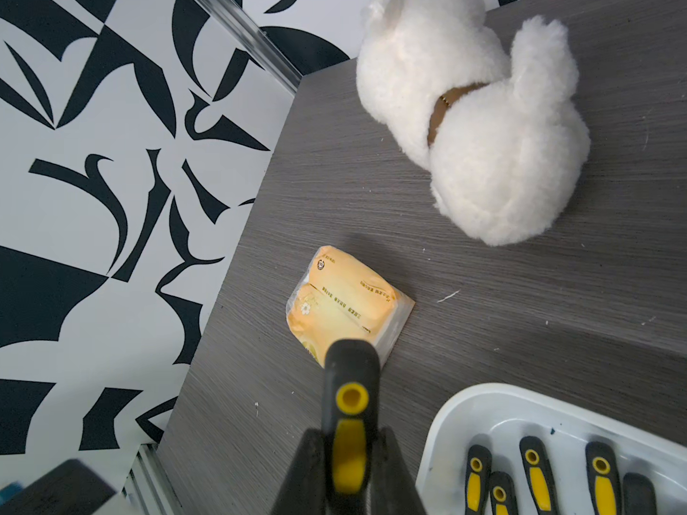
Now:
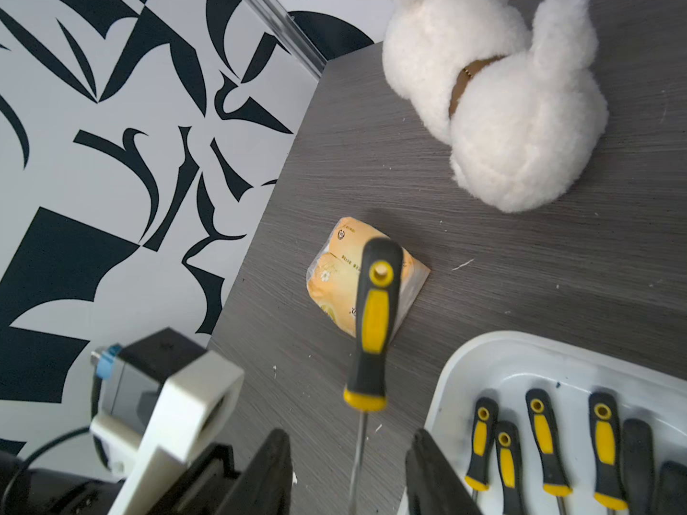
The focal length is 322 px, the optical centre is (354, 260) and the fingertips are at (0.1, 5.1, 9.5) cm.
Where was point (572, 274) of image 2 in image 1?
[561, 310]
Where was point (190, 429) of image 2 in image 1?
out of view
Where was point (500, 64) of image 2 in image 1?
[479, 94]
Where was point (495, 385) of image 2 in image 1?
[487, 431]
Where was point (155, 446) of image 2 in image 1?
out of view
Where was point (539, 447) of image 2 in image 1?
[536, 501]
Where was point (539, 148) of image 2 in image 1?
[523, 185]
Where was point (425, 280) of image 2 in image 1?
[409, 312]
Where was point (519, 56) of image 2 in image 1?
[499, 87]
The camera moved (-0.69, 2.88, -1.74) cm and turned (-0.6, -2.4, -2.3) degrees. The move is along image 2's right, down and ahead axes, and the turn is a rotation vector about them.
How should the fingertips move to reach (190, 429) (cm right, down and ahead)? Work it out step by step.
Same point in image 1: out of view, so can't triangulate
Depth ≈ 12.5 cm
Right of the camera ≈ -6.3 cm
Down from the camera ≈ 6.1 cm
Offset = (right, down, depth) - fingertips = (-6.3, 6.1, 12.5) - (0.1, 5.1, 9.5) = (-6.4, 1.0, 3.0) cm
Between the fingers? no
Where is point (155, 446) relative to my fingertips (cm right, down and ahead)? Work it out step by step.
Same point in image 1: out of view, so can't triangulate
Depth ≈ 12.7 cm
Right of the camera ≈ -7.8 cm
Down from the camera ≈ 6.9 cm
Offset = (right, down, depth) - fingertips = (-7.8, 6.9, 12.7) - (0.1, 5.1, 9.5) = (-7.9, 1.8, 3.2) cm
Between the fingers? no
